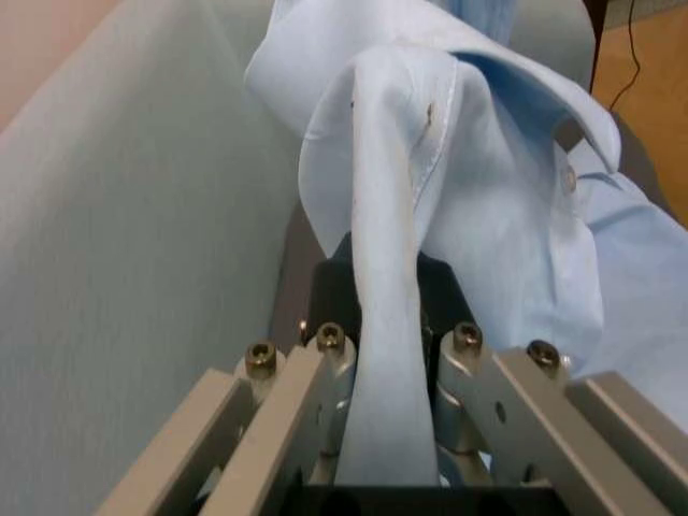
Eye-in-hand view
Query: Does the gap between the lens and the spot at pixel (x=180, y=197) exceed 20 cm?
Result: yes
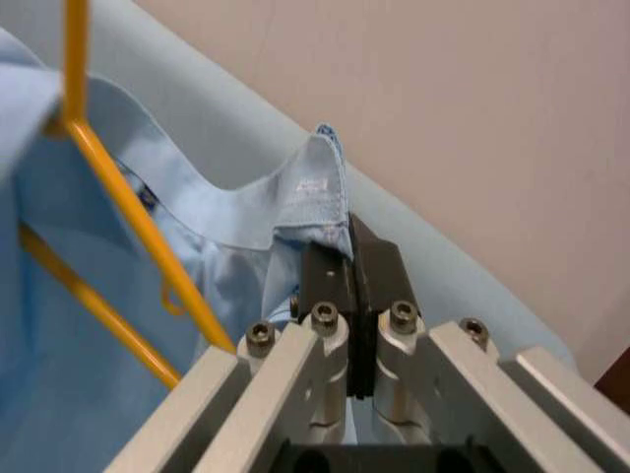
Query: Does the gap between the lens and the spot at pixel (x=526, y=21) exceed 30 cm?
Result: yes
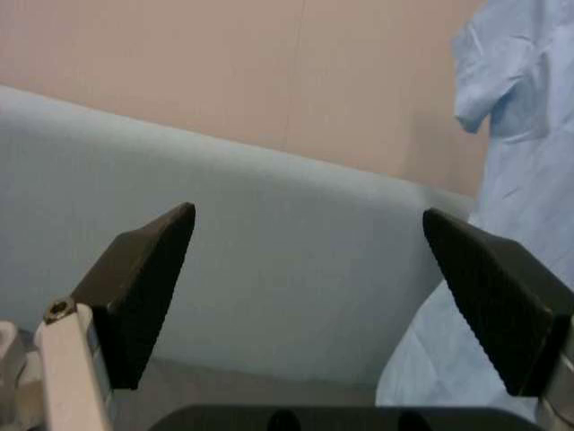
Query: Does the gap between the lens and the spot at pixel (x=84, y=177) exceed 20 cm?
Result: yes
